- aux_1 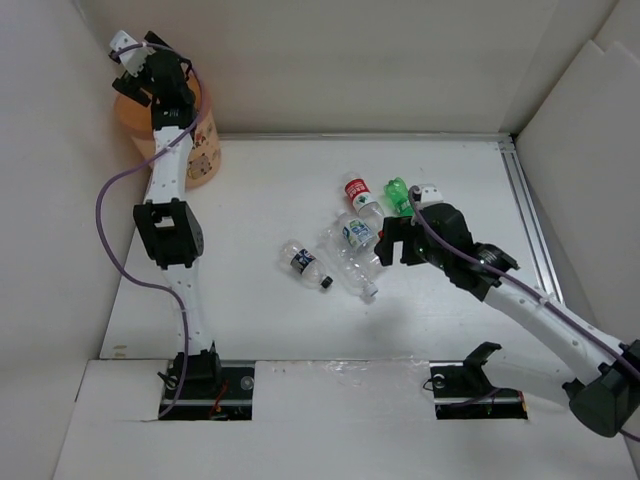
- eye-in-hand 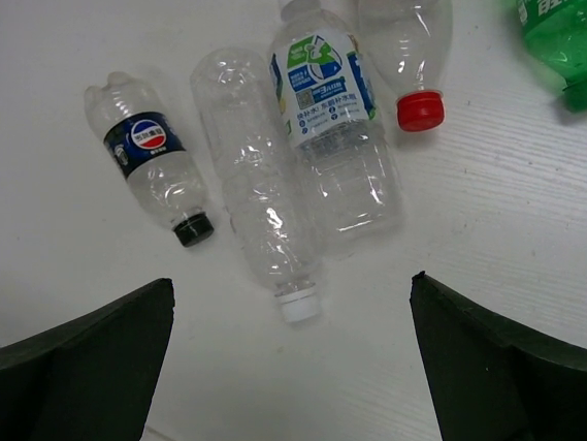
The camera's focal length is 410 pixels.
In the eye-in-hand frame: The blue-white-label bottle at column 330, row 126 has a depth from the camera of 10.6 inches.
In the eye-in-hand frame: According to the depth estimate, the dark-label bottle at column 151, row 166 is 12.9 inches from the camera.
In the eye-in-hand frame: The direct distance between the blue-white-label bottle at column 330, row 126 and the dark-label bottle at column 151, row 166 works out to 6.0 inches.
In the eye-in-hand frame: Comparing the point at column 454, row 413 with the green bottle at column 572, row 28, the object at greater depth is the green bottle at column 572, row 28.
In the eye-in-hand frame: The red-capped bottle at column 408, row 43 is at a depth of 10.8 inches.
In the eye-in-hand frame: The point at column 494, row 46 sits 11.9 inches from the camera.
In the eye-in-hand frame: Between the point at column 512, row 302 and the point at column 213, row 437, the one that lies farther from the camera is the point at column 213, row 437.
